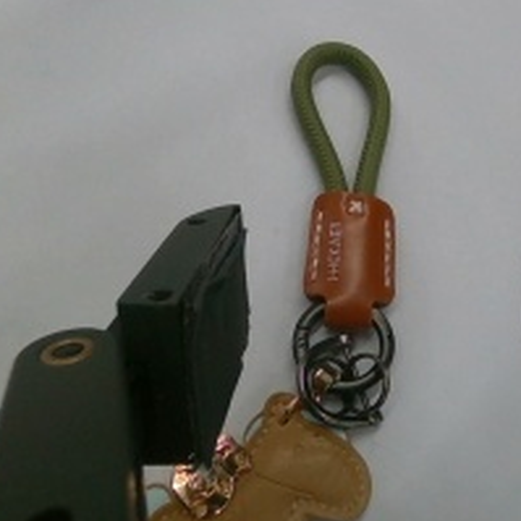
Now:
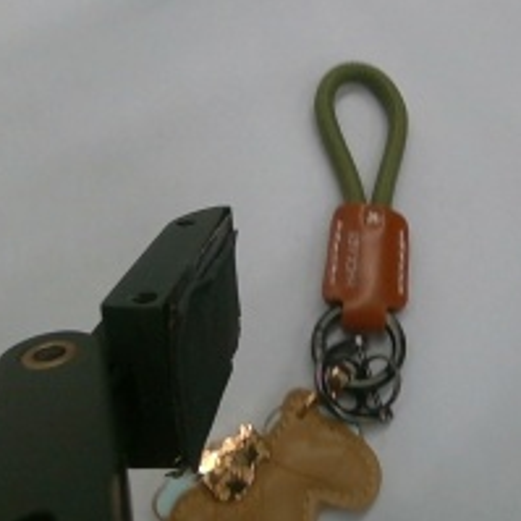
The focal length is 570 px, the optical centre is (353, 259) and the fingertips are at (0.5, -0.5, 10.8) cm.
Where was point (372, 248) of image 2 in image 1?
[356, 239]
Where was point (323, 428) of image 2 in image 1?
[307, 434]
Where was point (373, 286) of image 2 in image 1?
[357, 280]
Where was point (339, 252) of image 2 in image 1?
[320, 245]
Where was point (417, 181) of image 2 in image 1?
[402, 168]
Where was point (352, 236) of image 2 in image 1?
[333, 227]
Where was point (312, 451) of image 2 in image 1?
[296, 460]
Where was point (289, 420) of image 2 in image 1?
[270, 427]
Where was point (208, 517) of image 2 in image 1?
out of view
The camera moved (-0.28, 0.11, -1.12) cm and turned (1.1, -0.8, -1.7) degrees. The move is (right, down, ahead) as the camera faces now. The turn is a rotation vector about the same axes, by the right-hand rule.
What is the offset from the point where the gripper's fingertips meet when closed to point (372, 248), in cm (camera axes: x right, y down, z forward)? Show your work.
Match in image 1: (356, 239)
Lens distortion: small
With the camera's turn undone = (356, 239) rotated by (-1.1, 0.8, 1.7) degrees = (364, 250)
Disparity in x = 364 - 372 = -8 px, too small to triangulate
Estimated depth ~ 17.4 cm
Right of the camera = (x - centre x) * depth / focal length = (372 - 353) * 17.4 / 570 = 0.6 cm
Down from the camera = (y - centre y) * depth / focal length = (248 - 259) * 17.4 / 570 = -0.3 cm
From the fingertips = (right, down, depth) - fingertips = (0.6, -0.3, 17.4) - (0.5, -0.5, 10.8) = (0.1, 0.2, 6.6) cm
Between the fingers? no
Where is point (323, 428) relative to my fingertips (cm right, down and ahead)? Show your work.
Match in image 1: (307, 434)
Lens distortion: small
With the camera's turn undone = (307, 434) rotated by (-1.1, 0.8, 1.7) degrees = (309, 445)
Disparity in y = 445 - 428 = 17 px
Pixels from centre = 445 - 259 = 186 px
Depth = (focal length * move down - pixels from centre * move ahead) / disparity = (570 * 0.11 - 186 * (-1.12)) / 17 = (62.7 - (-208.32)) / 17 = 271.02 / 17 = 15.9 cm
Right of the camera = (x - centre x) * depth / focal length = (323 - 353) * 15.9 / 570 = -0.8 cm
Down from the camera = (y - centre y) * depth / focal length = (428 - 259) * 15.9 / 570 = 4.7 cm
From the fingertips = (right, down, depth) - fingertips = (-0.8, 4.7, 15.9) - (0.5, -0.5, 10.8) = (-1.3, 5.2, 5.1) cm
Between the fingers? no
